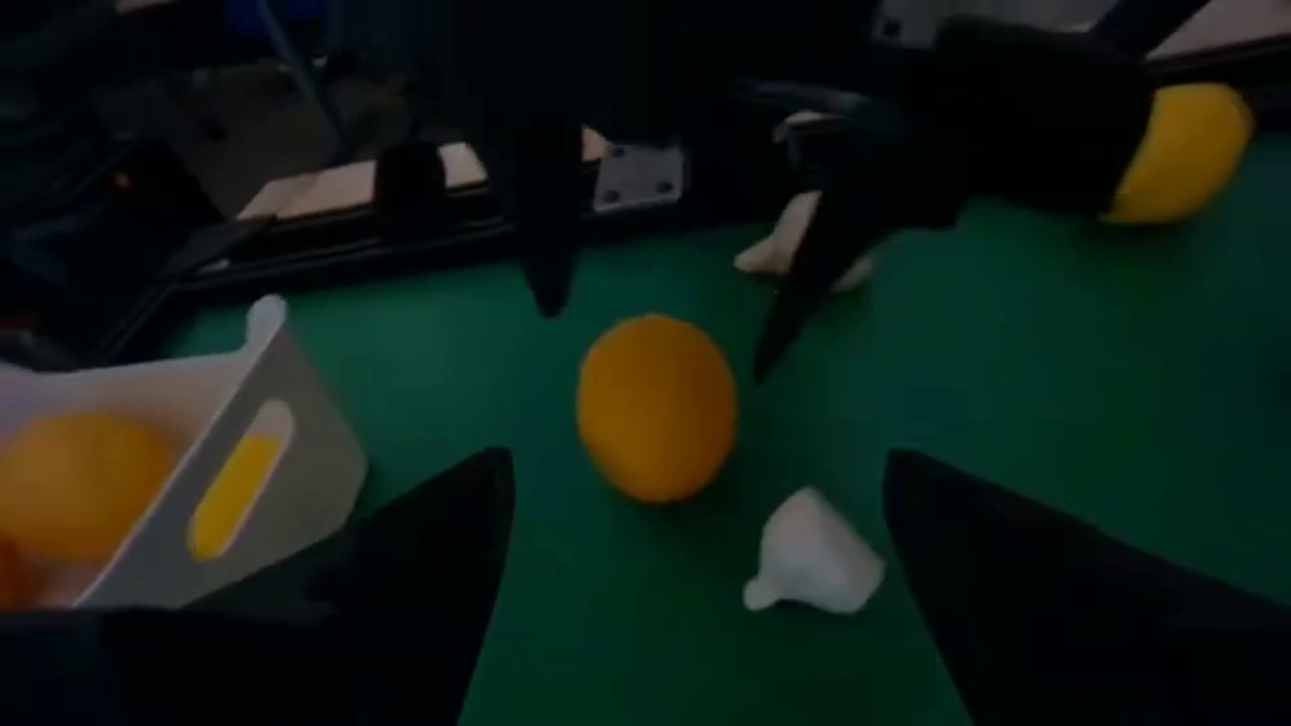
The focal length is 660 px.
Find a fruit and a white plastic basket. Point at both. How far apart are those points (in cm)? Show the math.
Fruit: at (656, 382), depth ≈ 21.0 cm
White plastic basket: at (257, 382), depth ≈ 21.4 cm
Gap in the image plane ≈ 13.2 cm
Depth gap = 21.4 - 21.0 = 0.4 cm
Total distance = √(gap in the image plane² + depth gap²) = √(13.2² + 0.4²) = 13.2 cm
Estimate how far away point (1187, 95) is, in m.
0.258
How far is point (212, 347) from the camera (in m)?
0.375
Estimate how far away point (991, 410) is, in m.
0.233
